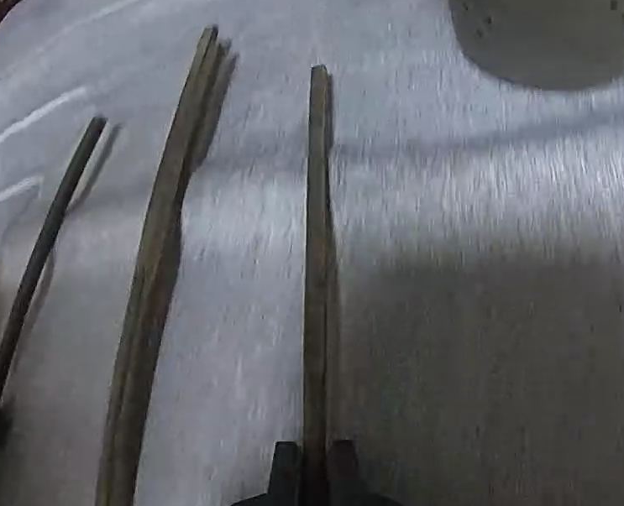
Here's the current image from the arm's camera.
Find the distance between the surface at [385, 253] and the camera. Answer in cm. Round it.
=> 15 centimeters, roughly.
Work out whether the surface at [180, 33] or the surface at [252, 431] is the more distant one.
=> The surface at [180, 33] lies farther out.
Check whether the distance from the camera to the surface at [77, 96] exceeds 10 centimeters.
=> Yes.
